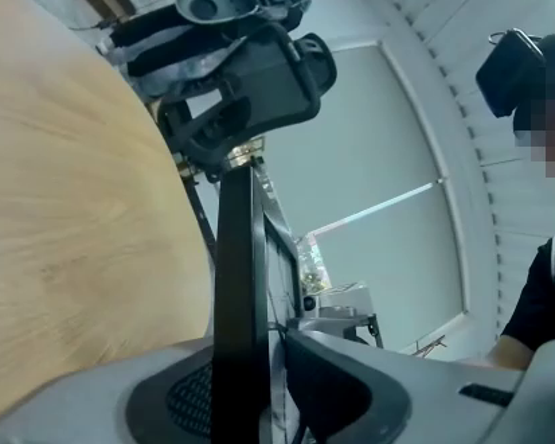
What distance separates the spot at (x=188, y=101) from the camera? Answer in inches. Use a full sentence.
Measured from the camera, the spot at (x=188, y=101) is 29.2 inches away.
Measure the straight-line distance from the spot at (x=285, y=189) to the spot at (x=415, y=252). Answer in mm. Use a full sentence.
Between the spot at (x=285, y=189) and the spot at (x=415, y=252), the distance is 1481 millimetres.
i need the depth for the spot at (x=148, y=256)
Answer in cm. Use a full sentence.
The spot at (x=148, y=256) appears at a camera distance of 21.8 centimetres.
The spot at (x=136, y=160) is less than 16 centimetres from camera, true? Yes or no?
No.
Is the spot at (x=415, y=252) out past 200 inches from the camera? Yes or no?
No.
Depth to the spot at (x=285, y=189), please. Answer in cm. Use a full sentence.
The spot at (x=285, y=189) sits 184.2 centimetres from the camera.
